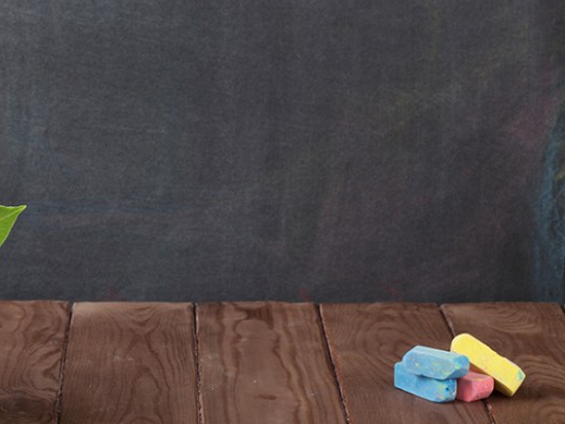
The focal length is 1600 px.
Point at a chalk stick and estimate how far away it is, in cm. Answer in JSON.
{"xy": [489, 363], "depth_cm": 89.2}
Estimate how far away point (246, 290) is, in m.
1.113
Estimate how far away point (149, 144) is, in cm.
108.7
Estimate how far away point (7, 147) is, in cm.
108.8
